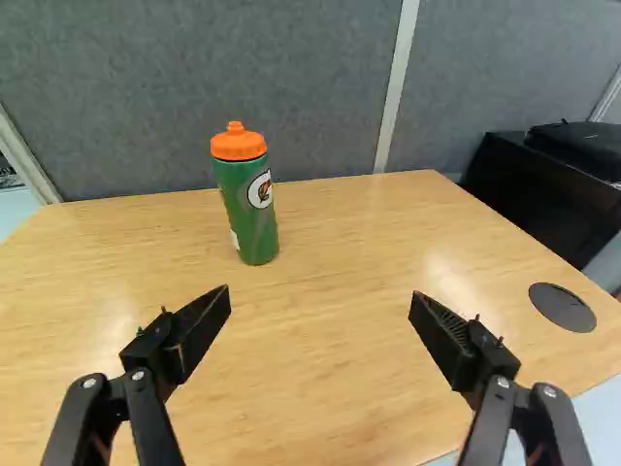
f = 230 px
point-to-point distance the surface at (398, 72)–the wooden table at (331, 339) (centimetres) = 62.4
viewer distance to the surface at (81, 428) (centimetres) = 8.0
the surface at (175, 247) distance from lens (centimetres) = 43.1
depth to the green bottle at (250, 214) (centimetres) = 33.1
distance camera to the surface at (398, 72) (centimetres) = 55.9
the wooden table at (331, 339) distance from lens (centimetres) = 30.4
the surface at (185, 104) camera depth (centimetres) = 49.8
